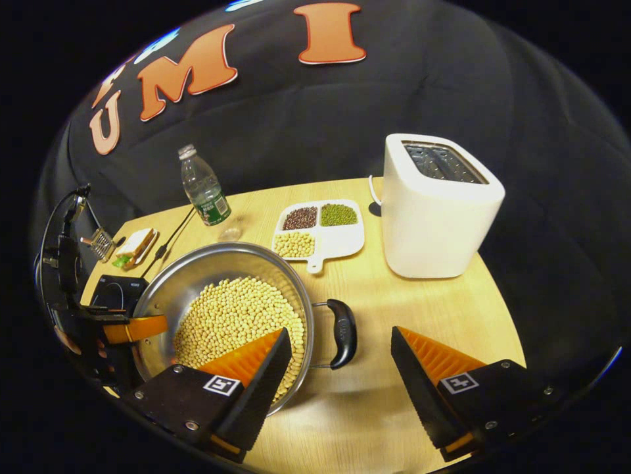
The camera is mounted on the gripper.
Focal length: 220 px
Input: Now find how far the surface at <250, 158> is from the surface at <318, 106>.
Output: around 270 mm
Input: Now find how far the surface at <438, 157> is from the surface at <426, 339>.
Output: around 304 mm
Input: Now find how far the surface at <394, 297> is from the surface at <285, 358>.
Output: around 212 mm
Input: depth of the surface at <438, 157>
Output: around 281 mm
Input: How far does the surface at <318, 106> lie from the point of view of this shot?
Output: around 504 mm
